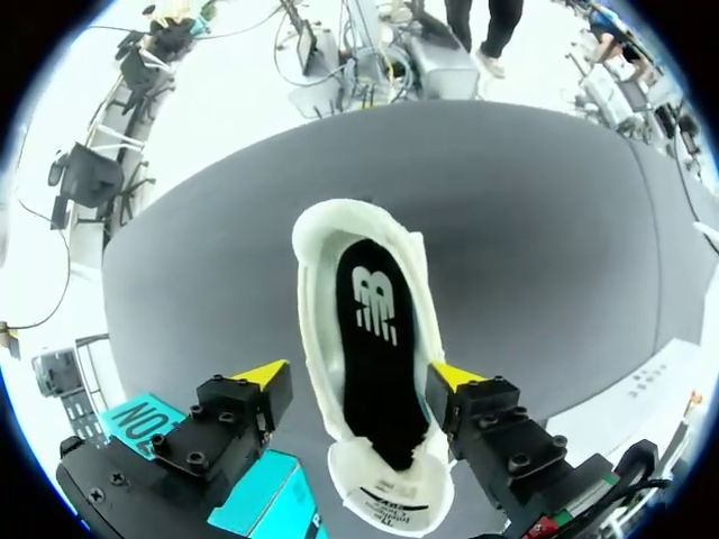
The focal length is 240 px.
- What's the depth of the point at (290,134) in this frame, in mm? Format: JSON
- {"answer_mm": 229}
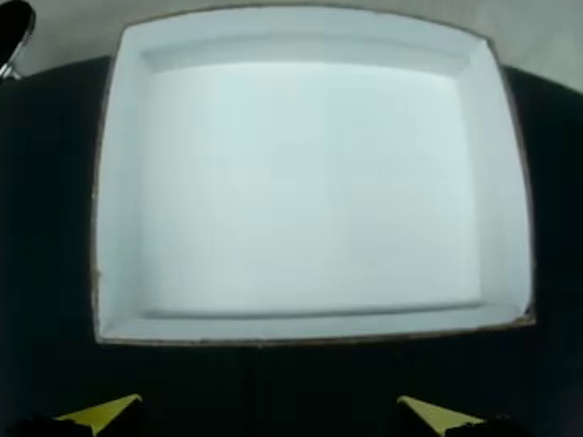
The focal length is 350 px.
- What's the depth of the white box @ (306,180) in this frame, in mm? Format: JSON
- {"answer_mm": 360}
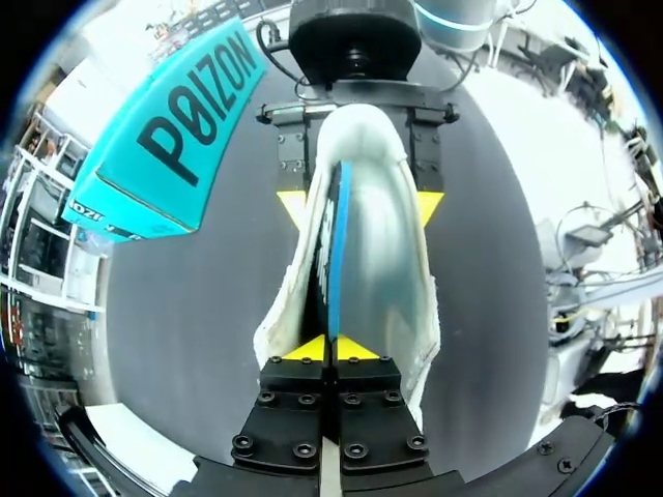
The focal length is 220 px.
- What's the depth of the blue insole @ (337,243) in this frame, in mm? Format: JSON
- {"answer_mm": 114}
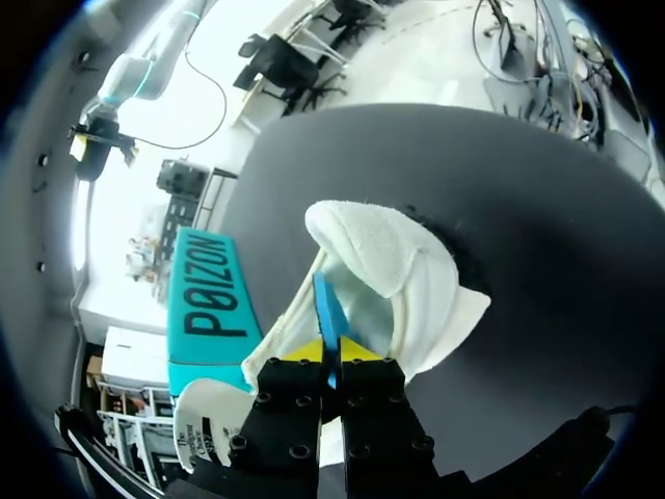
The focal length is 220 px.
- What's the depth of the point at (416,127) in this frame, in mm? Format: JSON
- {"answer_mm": 192}
